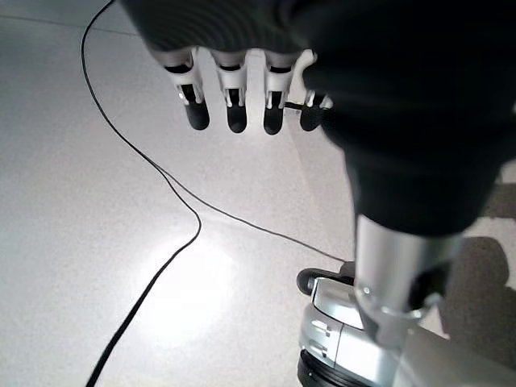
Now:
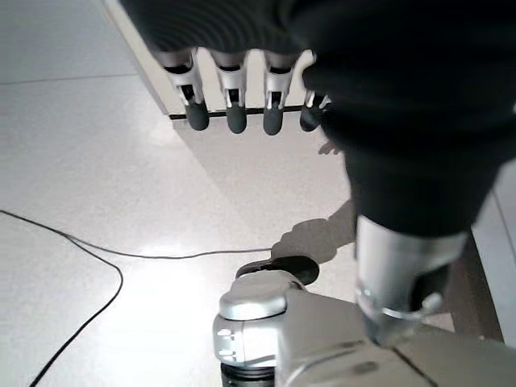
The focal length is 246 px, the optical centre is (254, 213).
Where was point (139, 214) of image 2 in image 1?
[230, 181]
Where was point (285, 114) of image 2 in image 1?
hidden
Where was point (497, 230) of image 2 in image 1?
out of view
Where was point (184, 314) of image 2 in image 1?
[239, 284]
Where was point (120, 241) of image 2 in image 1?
[208, 199]
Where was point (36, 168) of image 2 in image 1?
[164, 116]
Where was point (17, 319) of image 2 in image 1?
[110, 232]
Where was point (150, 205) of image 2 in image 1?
[242, 177]
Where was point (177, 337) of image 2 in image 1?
[227, 303]
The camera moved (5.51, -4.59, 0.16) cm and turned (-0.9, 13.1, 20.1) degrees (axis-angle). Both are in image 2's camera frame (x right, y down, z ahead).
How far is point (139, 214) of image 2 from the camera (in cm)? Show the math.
Match in image 1: (230, 181)
Lens distortion: small
Without the rotation = (230, 181) rotated by (0.9, -13.1, -20.1) degrees = (161, 196)
Shift in x = 161 - 139 = 22 px
Pixels from centre = 161 - 254 = -93 px
Depth = (focal length * move right - pixels from centre * move ahead) / shift = (246 * 5.51 - (-93) * 0.16) / 22 = (1355.46 - (-14.88)) / 22 = 1370.34 / 22 = 62.3 cm
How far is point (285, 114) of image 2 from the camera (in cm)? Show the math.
Match in image 1: hidden, so can't triangulate
Estimated depth ≈ 68.9 cm
